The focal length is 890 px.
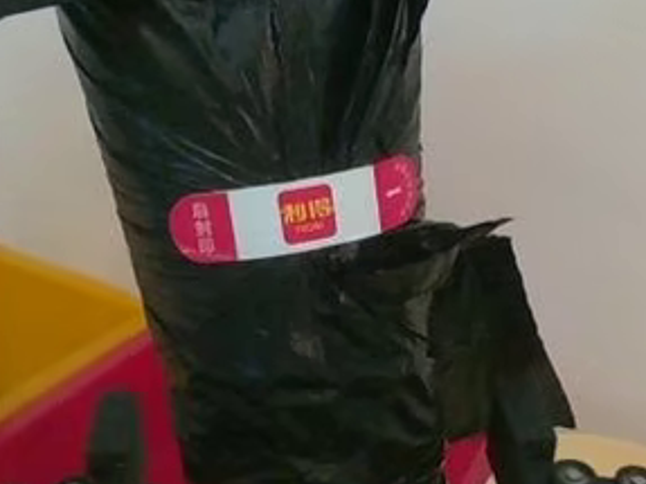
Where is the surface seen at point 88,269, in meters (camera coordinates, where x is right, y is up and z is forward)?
(-0.143, -0.016, 0.536)

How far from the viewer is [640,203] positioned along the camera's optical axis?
1.335ft

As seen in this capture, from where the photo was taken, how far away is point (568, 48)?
40.0cm

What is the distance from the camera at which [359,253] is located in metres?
0.121

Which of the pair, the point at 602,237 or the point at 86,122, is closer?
the point at 602,237

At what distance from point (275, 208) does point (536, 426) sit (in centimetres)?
6.7

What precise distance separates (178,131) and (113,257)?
42.8cm

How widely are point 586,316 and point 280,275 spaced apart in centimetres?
33.8

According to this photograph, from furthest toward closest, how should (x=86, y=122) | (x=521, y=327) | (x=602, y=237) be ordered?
(x=86, y=122) > (x=602, y=237) > (x=521, y=327)

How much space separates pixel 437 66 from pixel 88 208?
9.04 inches

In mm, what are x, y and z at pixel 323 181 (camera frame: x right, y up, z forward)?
(0, 8, 116)

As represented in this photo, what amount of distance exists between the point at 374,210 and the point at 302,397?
3.0cm

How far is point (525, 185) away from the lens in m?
0.425

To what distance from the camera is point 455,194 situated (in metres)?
0.440

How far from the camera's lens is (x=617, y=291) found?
0.421 m

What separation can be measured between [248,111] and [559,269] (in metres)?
0.341

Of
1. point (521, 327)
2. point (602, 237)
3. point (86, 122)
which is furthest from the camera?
point (86, 122)

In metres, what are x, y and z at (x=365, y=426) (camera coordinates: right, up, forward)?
(0.006, -0.027, 0.132)

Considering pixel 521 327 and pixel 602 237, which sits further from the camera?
pixel 602 237

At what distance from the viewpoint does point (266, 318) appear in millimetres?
124

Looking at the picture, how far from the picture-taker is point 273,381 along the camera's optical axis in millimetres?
128

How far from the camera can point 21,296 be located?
0.476 m
